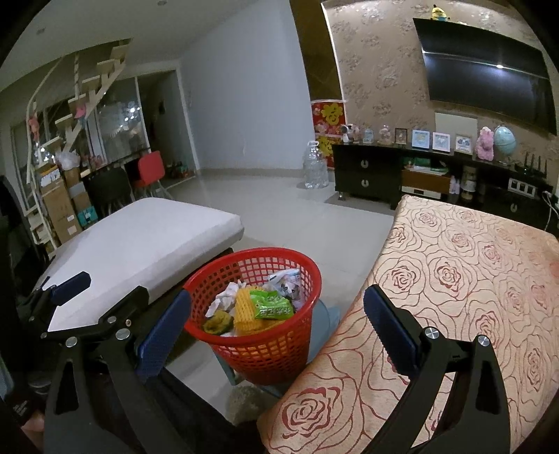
Operator: How far is the green wrapper seen at (273, 307) from where the picture was taken?
Robot: 0.30 metres
Operator: Find the depth of the surface at (174, 333).
Robot: 0.09 metres
Operator: Straight-line distance, the white-cushioned couch seen at (140, 238) to the surface at (308, 47)?
Robot: 2.07 metres
Operator: Camera distance of the surface at (191, 102)?
Robot: 2.90 metres
Operator: So how far away from us is the white-cushioned couch seen at (140, 238) in this picture?
Robot: 0.57 metres
Operator: Guess how far the surface at (314, 114) is from the lens.
Robot: 1.82 metres
Operator: The surface at (106, 264) or the surface at (308, 47): which one is nearer the camera?
Robot: the surface at (106, 264)
Operator: Tell me the distance from the viewpoint to the surface at (183, 91).
Robot: 2.91 metres
